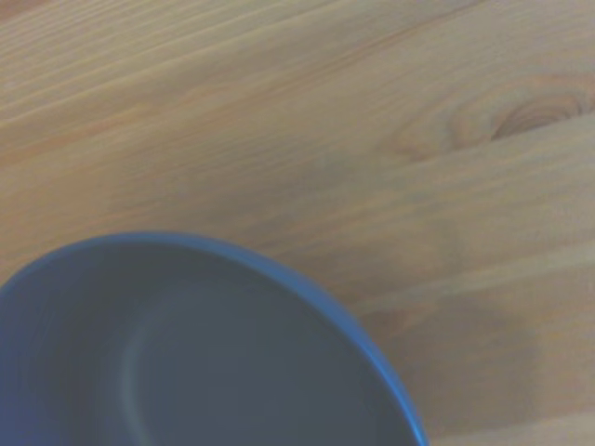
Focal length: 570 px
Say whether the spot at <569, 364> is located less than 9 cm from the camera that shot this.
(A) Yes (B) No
(B) No
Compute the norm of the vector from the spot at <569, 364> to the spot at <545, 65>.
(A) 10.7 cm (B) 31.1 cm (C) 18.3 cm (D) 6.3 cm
(A) 10.7 cm
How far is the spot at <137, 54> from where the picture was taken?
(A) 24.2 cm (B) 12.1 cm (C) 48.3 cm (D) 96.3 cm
(A) 24.2 cm
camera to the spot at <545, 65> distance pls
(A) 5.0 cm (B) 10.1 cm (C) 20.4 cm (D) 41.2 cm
(C) 20.4 cm
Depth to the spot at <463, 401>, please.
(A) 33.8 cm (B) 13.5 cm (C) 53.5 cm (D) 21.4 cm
(D) 21.4 cm
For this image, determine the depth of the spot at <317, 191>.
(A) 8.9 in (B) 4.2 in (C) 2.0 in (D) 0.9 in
(A) 8.9 in
